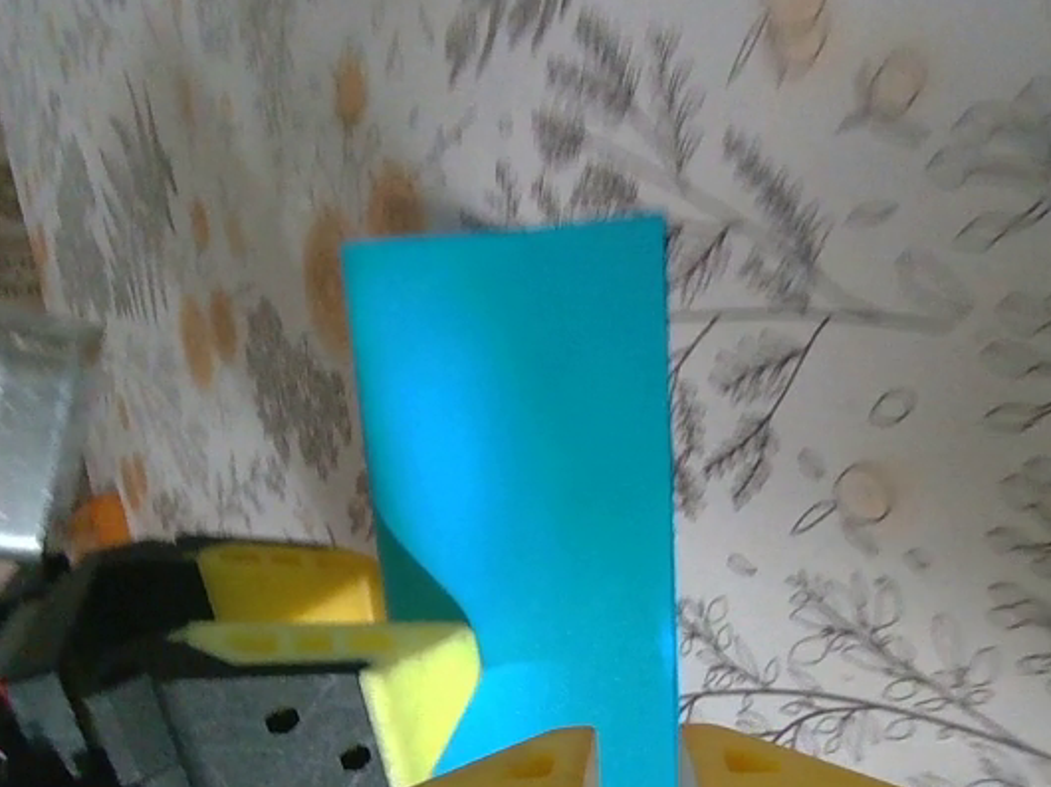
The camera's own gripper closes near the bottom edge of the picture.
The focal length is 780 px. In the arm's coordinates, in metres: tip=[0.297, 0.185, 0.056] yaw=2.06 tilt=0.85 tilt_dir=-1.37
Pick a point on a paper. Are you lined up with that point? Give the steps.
Paper: at (524, 429)
Going straight down, the gripper lands at: (838, 649)
Gap right in the picture ~ -0.067 m
Gap up in the picture ~ 0.029 m
Picture right, in the arm's axes = (cos(yaw), sin(yaw)) = (cos(2.06), sin(2.06)) = (-0.470, 0.883)
Picture up, in the arm's axes = (-sin(yaw), cos(yaw)) = (-0.883, -0.470)
Move = gap right * picture right + gap up * picture up = -0.067 * (-0.470, 0.883) + 0.029 * (-0.883, -0.470) = (0.006, -0.073) m
New position = tip + move = (0.297, 0.185) + (0.006, -0.073) = (0.303, 0.112) m
Length of the move = sqrt(0.006**2 + (-0.073)**2) = 0.073 m
Lined up (within 0.02 m)? 0.073 >= 0.02, so no
